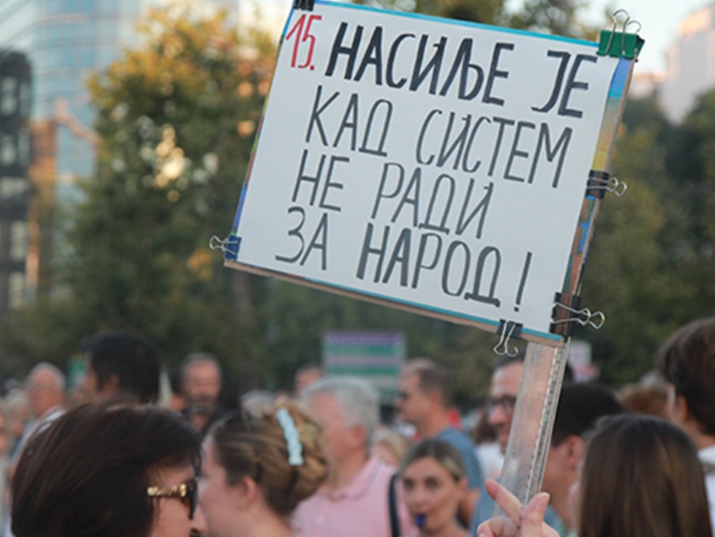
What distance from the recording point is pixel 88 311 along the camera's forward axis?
1343 inches

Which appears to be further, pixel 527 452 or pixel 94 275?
pixel 94 275

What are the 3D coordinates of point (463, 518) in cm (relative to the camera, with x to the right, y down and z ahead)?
(55, 128, 691)

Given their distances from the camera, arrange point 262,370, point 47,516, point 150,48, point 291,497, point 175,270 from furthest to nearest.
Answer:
point 262,370 → point 175,270 → point 150,48 → point 291,497 → point 47,516

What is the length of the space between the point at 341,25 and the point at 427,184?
47 cm

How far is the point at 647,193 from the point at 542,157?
23.5 meters

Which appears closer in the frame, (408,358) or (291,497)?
(291,497)

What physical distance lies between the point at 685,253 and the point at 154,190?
1729cm

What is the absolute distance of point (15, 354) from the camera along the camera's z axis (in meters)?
61.3

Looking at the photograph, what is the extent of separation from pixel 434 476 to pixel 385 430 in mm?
3885

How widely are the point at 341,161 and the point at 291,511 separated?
1.67 metres

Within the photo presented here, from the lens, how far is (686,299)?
28079 millimetres

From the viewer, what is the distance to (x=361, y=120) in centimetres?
319

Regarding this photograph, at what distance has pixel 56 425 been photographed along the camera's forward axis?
2928mm

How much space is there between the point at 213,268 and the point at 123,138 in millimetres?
12368

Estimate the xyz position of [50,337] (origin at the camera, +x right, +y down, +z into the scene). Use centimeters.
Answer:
(-1053, 236, 4574)

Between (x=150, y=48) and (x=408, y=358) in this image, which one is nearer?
(x=150, y=48)

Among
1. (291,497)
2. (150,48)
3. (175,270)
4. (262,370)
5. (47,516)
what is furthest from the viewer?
(262,370)

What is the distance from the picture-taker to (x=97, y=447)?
112 inches

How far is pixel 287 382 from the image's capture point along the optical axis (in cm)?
4352

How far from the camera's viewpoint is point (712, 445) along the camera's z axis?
4448mm

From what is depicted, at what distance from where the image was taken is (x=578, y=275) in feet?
9.59

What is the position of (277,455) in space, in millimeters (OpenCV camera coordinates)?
(-270, 628, 4509)
